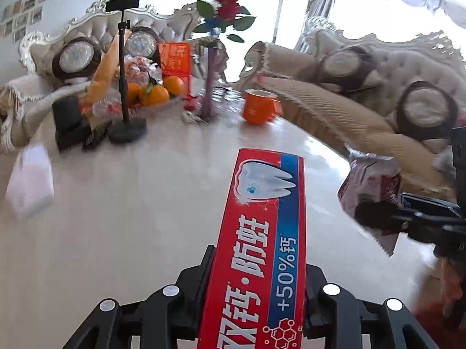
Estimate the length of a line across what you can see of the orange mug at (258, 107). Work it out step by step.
Real size ≈ 8.1 cm
Edge pixels: (243, 106), (275, 110)
Apparent size = √((275 - 243)² + (110 - 106)²) = 32 px
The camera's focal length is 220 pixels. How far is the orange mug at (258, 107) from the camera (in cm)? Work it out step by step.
Depth = focal length × real size / apparent size = 220 × 8.1 / 32 = 55.7 cm
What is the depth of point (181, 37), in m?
1.43
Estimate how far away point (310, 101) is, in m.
0.98
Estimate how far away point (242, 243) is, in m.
0.09
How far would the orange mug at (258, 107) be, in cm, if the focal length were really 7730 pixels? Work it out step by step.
Depth = focal length × real size / apparent size = 7730 × 8.1 / 32 = 1956.7 cm
